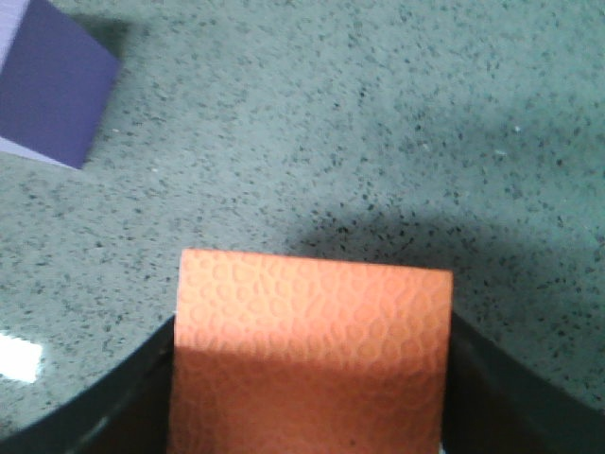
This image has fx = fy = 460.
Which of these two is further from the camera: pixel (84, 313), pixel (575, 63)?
pixel (84, 313)
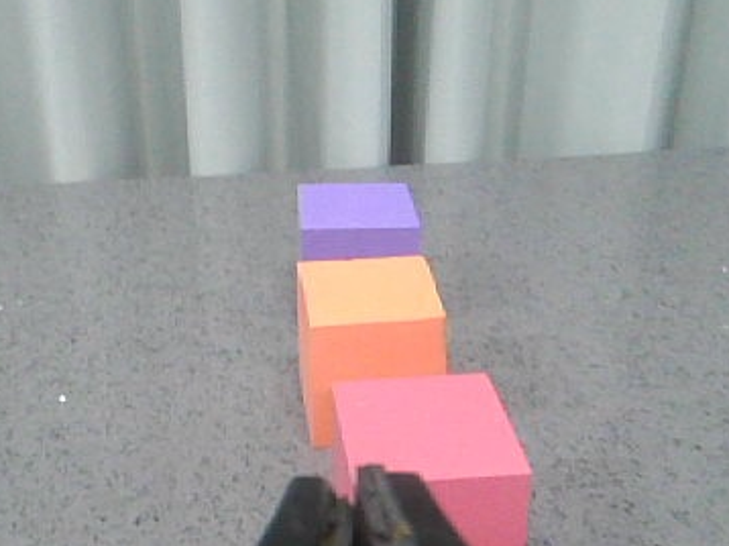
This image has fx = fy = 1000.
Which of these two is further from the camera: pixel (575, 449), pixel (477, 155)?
pixel (477, 155)
